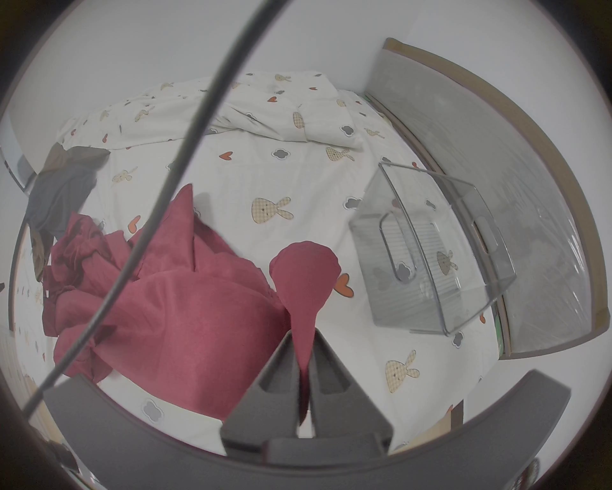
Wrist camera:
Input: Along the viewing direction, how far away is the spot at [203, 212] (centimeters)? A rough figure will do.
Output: about 29 cm
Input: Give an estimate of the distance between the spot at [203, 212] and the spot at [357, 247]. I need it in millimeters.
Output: about 306 mm
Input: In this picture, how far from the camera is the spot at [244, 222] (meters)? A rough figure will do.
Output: about 0.29 m
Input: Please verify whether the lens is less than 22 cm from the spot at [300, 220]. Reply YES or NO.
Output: NO
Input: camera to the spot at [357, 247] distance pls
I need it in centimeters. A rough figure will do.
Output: about 31 cm
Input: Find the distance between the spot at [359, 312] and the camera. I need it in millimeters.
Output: about 256 mm
